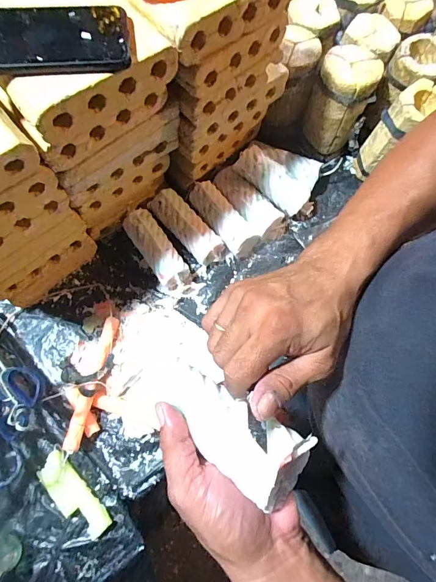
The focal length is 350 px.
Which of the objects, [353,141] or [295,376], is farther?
[353,141]

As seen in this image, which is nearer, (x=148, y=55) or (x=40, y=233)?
(x=148, y=55)

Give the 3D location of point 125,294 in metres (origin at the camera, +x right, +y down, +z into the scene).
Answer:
(-0.155, 0.006, 0.581)

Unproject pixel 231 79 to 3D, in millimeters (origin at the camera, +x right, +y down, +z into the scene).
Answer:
(17, -267, 440)

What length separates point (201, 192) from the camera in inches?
23.09

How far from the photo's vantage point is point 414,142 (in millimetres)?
308

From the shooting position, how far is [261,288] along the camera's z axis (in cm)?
25.2

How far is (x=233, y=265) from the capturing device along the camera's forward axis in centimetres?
59.8

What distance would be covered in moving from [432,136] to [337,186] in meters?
0.358

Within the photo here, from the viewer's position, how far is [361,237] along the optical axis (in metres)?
0.282

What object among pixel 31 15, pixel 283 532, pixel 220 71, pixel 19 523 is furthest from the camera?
pixel 19 523

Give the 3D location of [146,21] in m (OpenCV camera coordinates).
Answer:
(-0.072, -0.270, 0.347)

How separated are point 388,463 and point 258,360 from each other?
0.107 metres

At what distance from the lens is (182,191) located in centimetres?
62.8

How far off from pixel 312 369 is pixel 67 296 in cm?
46.1

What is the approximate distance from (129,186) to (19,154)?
213 mm

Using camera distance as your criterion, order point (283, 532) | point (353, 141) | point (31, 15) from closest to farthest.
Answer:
point (283, 532)
point (31, 15)
point (353, 141)

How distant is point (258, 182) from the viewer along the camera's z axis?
585mm

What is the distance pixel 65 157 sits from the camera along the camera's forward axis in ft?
1.249

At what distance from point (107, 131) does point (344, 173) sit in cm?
44.4

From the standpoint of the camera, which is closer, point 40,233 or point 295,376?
point 295,376

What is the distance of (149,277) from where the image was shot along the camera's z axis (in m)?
0.588

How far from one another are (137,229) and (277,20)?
0.336m
